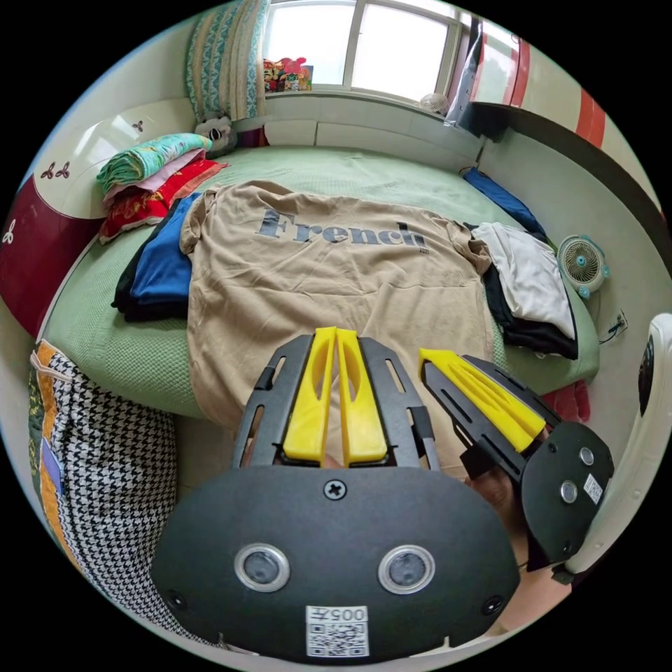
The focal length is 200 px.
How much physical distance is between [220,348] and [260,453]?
23.2 centimetres

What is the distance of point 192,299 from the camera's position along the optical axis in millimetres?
241

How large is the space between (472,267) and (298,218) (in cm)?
39.9

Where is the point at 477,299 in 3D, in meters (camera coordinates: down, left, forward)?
(-0.079, -0.273, 0.320)

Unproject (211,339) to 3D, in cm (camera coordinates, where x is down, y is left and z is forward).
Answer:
(-0.1, 18.0, 24.7)

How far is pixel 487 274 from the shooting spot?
0.348 metres

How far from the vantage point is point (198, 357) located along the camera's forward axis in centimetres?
23.9

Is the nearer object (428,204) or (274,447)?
(274,447)

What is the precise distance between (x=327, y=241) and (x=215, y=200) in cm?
26.0

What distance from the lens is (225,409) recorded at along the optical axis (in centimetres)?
24.3

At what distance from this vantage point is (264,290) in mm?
285

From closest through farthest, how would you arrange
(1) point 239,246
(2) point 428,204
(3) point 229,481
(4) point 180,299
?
(3) point 229,481 < (4) point 180,299 < (1) point 239,246 < (2) point 428,204

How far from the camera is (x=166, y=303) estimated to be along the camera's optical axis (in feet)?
0.795

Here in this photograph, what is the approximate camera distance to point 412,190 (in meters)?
0.594

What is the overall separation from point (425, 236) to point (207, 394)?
21.14 inches

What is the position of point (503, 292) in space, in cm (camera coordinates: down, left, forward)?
(-9.4, -33.1, 30.0)

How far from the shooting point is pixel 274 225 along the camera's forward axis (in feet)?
1.117

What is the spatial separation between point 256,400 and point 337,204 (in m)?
0.484

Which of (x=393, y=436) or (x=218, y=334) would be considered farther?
(x=218, y=334)

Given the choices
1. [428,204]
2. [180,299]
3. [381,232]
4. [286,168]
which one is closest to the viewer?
[180,299]

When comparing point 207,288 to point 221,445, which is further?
point 221,445

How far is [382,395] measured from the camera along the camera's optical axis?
0.081 metres

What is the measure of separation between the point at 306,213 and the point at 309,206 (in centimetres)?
2.0
